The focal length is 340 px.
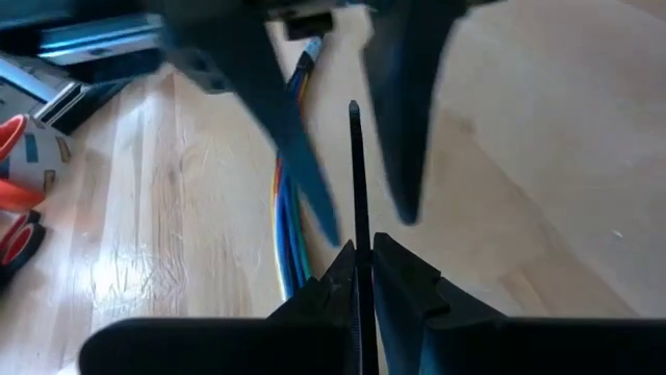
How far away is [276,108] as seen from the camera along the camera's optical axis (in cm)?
9.8

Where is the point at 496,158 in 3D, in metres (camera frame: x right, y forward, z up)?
(0.069, 0.143, 0.013)

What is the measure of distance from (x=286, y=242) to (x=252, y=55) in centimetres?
10.4

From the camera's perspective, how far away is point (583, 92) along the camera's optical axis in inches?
5.45

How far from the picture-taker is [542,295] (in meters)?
0.11

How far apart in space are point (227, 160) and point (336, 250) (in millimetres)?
120

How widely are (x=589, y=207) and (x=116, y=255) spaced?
0.29 metres

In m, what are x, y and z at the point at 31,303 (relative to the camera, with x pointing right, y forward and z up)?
(-0.254, 0.280, -0.095)

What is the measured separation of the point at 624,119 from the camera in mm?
126

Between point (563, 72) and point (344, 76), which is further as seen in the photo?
point (344, 76)

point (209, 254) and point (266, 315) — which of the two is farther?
point (209, 254)

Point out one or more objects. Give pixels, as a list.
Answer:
- zip tie (357, 208)

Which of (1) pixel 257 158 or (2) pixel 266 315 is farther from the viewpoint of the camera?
(1) pixel 257 158

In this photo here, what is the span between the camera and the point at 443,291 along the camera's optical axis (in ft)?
0.22

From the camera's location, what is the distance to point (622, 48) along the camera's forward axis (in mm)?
139

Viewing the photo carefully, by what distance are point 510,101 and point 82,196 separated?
37.5 cm

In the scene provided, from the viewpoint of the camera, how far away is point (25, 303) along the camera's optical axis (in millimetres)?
285

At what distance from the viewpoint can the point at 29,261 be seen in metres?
0.32
